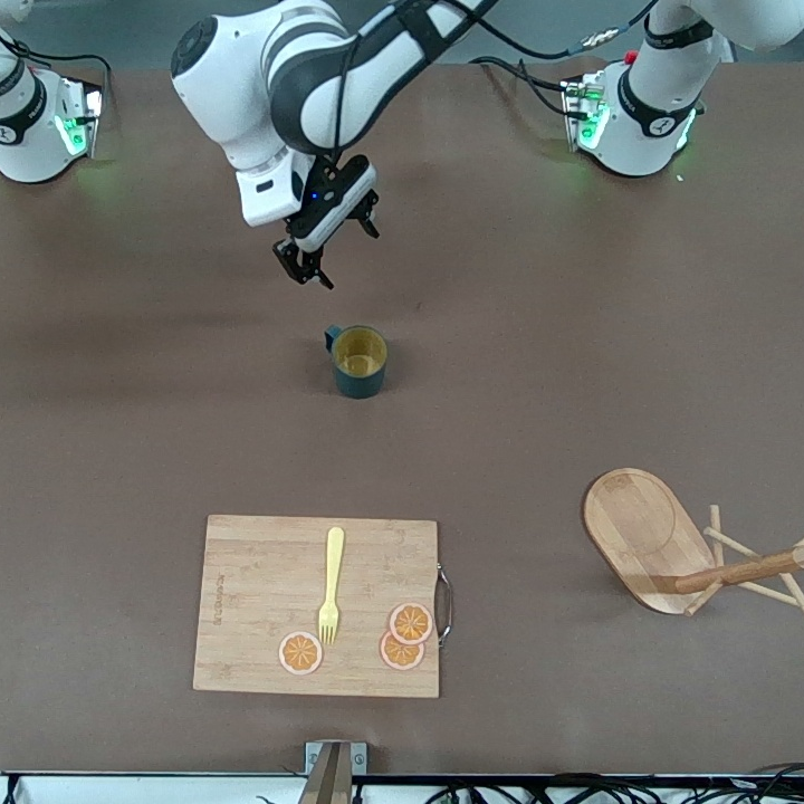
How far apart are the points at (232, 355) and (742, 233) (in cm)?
87.3
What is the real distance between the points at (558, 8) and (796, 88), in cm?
138.2
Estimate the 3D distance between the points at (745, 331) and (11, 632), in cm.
119.5
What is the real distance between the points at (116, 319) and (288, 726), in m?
0.672
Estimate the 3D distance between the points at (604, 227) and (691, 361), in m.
0.267
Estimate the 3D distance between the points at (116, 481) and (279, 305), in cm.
37.7
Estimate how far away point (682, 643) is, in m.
1.000
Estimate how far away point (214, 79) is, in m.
0.720
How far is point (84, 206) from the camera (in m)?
1.274
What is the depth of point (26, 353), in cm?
118.0
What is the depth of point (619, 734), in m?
0.963
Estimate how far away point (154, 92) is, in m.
1.355
